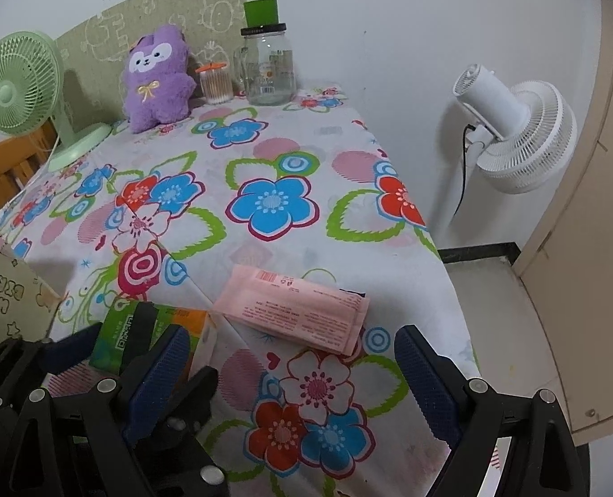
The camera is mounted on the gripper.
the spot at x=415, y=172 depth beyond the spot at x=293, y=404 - 57 centimetres
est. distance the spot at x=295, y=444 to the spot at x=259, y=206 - 19 centimetres
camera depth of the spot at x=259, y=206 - 23 centimetres
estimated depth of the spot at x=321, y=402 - 13 centimetres
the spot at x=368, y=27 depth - 42 centimetres
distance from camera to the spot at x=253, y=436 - 12 centimetres
